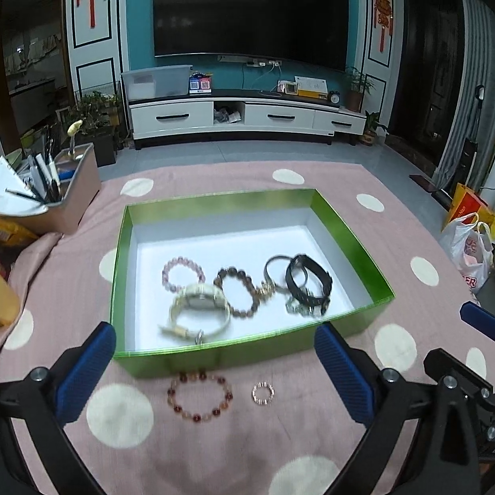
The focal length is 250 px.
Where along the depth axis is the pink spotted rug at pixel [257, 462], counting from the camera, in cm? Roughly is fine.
The depth is 16cm.
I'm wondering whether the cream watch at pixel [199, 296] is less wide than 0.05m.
no
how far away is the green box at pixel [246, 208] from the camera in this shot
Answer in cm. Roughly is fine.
That's 34cm.
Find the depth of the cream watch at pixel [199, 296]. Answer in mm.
That's 252mm.
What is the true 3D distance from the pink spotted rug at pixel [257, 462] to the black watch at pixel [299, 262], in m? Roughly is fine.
It comes to 0.24m.
